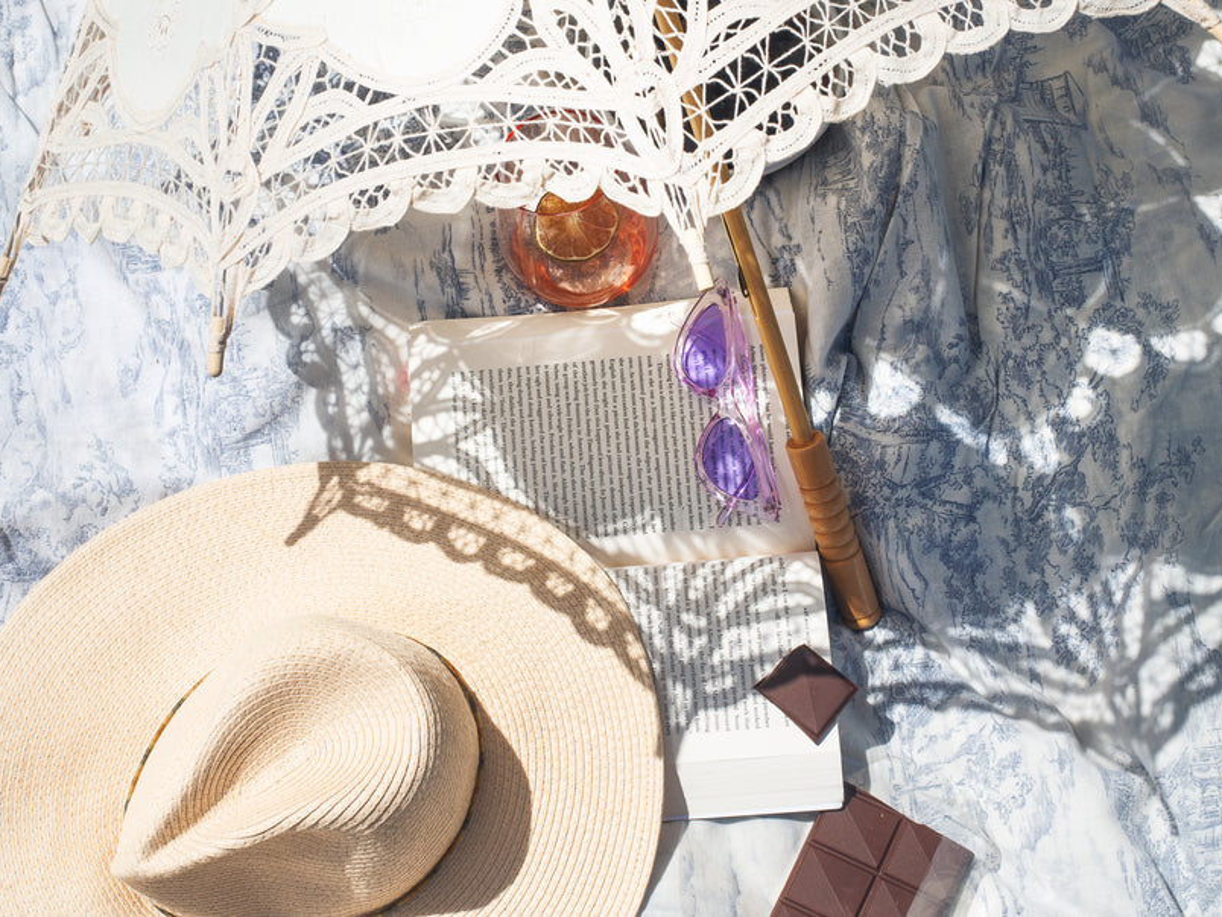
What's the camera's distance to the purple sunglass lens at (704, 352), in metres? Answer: around 0.748 m
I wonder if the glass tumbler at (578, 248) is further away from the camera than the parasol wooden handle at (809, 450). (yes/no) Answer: yes
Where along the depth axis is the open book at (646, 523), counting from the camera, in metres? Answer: around 0.759 m
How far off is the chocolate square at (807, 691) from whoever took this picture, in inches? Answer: around 28.4 in
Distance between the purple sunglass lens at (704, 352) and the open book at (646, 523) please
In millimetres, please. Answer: around 101 mm
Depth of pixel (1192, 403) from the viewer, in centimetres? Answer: around 65.2 cm
